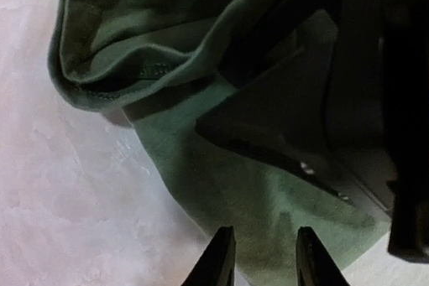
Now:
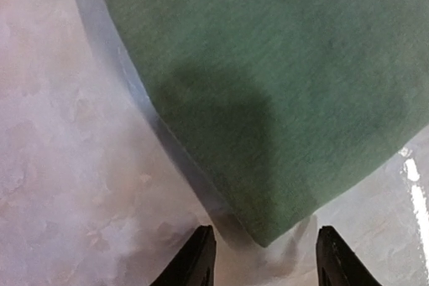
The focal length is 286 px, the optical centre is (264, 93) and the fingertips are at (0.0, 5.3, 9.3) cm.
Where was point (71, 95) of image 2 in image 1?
[133, 223]
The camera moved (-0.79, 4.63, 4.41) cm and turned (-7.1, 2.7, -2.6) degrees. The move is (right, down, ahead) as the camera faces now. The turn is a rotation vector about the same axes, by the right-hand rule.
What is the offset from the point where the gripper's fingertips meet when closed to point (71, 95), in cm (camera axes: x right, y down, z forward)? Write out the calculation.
In image 1: (133, 223)
Lens distortion: too large to triangulate
Depth ≈ 8.4 cm
Right of the camera ≈ -6.7 cm
Down from the camera ≈ 0.1 cm
Offset = (right, down, depth) - fingertips = (-6.7, 0.1, 8.4) - (0.0, 5.3, 9.3) = (-6.7, -5.2, -0.9) cm
Between the fingers? no
